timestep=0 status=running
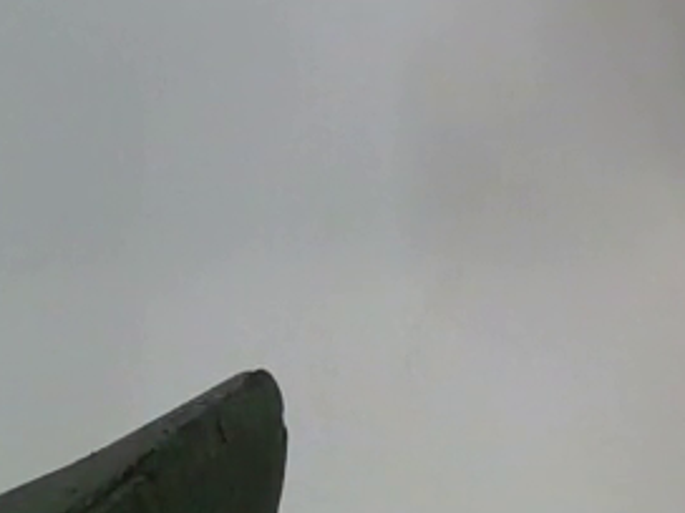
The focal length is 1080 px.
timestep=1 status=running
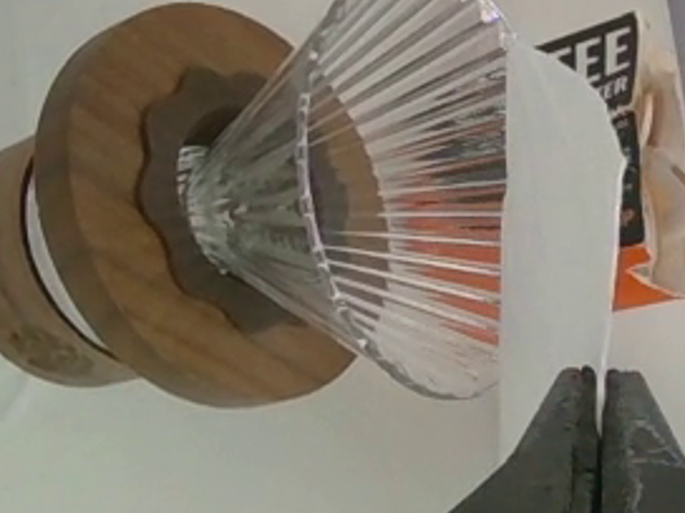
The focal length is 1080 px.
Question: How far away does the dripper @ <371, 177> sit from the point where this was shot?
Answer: ~289 mm

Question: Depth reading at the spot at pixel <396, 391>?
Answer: ~526 mm

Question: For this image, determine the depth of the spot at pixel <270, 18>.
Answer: ~523 mm

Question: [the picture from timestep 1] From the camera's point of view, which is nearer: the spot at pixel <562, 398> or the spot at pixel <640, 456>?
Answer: the spot at pixel <640, 456>

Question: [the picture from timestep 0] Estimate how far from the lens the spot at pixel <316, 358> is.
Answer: ~386 mm

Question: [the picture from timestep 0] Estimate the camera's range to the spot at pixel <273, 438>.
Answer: ~150 mm

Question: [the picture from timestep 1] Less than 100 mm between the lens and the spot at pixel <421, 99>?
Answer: no

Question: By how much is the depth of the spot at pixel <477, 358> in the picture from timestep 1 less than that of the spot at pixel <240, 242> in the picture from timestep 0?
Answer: 147 mm

